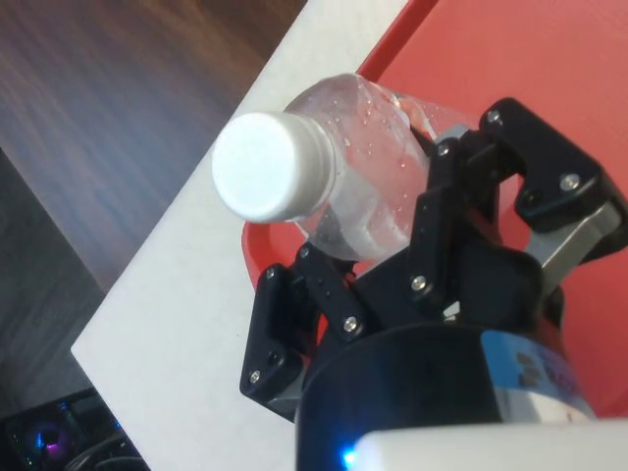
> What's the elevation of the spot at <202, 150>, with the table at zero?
0.0 cm
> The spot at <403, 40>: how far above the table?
1.6 cm
